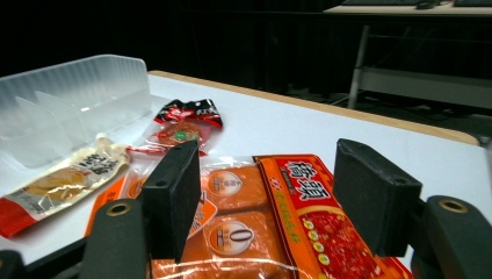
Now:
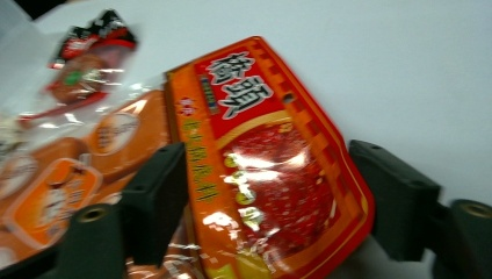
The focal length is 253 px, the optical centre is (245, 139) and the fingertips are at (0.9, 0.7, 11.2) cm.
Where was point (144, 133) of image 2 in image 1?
[246, 190]
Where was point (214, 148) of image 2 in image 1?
[296, 214]
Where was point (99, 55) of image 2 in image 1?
[197, 126]
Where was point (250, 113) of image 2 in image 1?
[317, 202]
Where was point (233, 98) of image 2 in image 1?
[305, 189]
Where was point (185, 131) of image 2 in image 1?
[277, 198]
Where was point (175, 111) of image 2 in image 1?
[269, 184]
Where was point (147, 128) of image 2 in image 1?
[248, 188]
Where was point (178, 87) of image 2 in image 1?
[267, 169]
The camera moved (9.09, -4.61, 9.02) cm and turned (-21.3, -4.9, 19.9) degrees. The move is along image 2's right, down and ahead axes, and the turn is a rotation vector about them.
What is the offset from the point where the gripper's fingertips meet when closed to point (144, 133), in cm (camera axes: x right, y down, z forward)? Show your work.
In image 1: (246, 190)
Lens distortion: small
With the camera's turn undone = (246, 190) rotated by (21.3, 4.9, -19.9) degrees = (268, 89)
Shift in x = 268 - 144 = 124 px
Pixels from centre = 268 - 245 = 23 px
Depth = (focal length × move right - pixels from centre × move ahead) / shift = (253 × 9.09 - 23 × 9.02) / 124 = (2299.77 - 207.46) / 124 = 2092.31 / 124 = 16.9 cm
Right of the camera = (x - centre x) × depth / focal length = (144 - 245) × 16.9 / 253 = -6.7 cm
Down from the camera = (y - centre y) × depth / focal length = (133 - 139) × 16.9 / 253 = -0.4 cm
From the fingertips = (right, down, depth) - fingertips = (-6.7, -0.4, 16.9) - (0.9, 0.7, 11.2) = (-7.6, -1.1, 5.7) cm
Between the fingers? no
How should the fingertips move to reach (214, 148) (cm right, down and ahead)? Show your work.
In image 1: (296, 214)
Lens distortion: small
With the camera's turn undone = (296, 214) rotated by (21.3, 4.9, -19.9) degrees = (324, 95)
Shift in x = 324 - 214 = 110 px
Pixels from centre = 324 - 245 = 79 px
Depth = (focal length × move right - pixels from centre × move ahead) / shift = (253 × 9.09 - 79 × 9.02) / 110 = (2299.77 - 712.58) / 110 = 1587.19 / 110 = 14.4 cm
Right of the camera = (x - centre x) × depth / focal length = (214 - 245) × 14.4 / 253 = -1.8 cm
Down from the camera = (y - centre y) × depth / focal length = (148 - 139) × 14.4 / 253 = 0.5 cm
From the fingertips = (right, down, depth) - fingertips = (-1.8, 0.5, 14.4) - (0.9, 0.7, 11.2) = (-2.7, -0.2, 3.2) cm
Between the fingers? no
